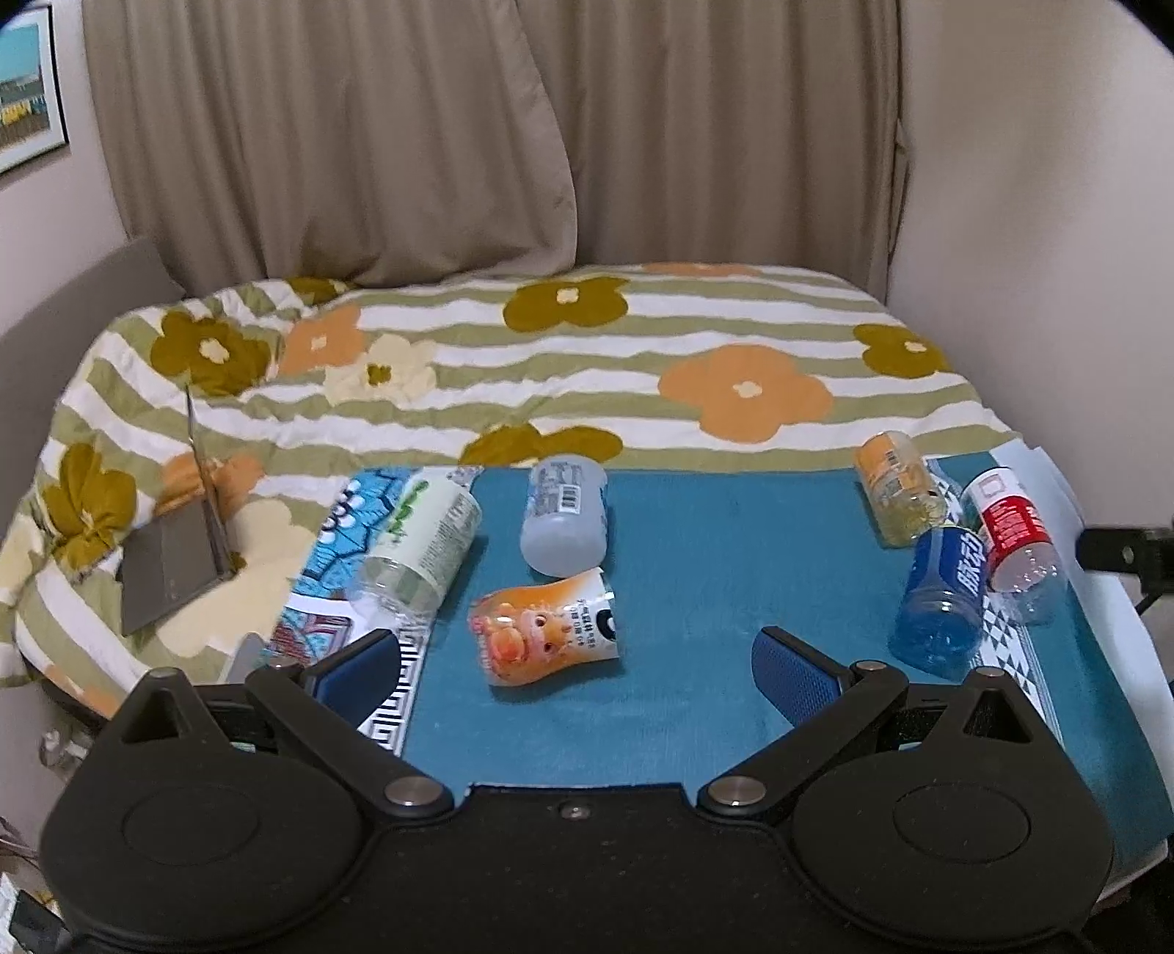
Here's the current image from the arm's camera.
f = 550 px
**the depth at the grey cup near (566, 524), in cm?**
It's roughly 37 cm from the lens.

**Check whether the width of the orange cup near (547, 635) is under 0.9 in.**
No.

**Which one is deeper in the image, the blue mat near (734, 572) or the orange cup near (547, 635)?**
The blue mat is the farther one.

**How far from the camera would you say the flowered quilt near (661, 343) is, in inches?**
Roughly 39 in from the viewpoint.

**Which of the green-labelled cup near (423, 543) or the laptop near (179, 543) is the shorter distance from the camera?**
The green-labelled cup is closer to the camera.

